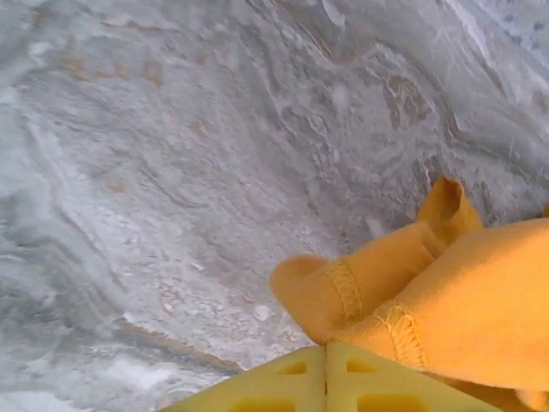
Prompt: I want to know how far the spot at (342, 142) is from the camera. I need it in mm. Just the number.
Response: 348

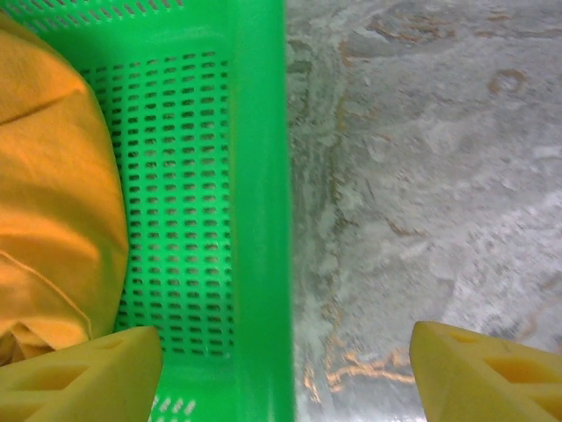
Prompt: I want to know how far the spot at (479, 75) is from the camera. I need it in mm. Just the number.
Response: 157

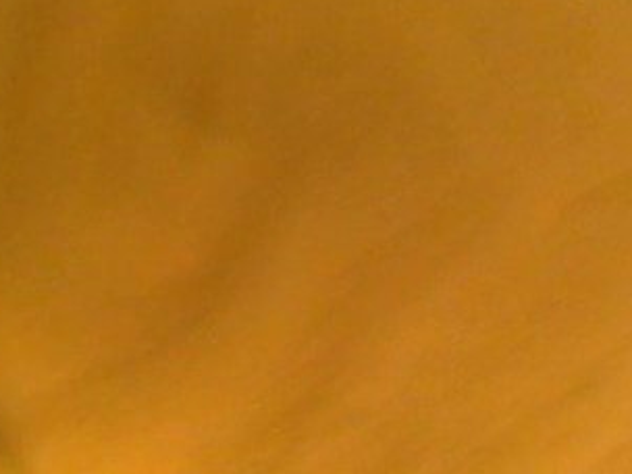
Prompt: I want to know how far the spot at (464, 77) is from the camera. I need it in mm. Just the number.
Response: 148

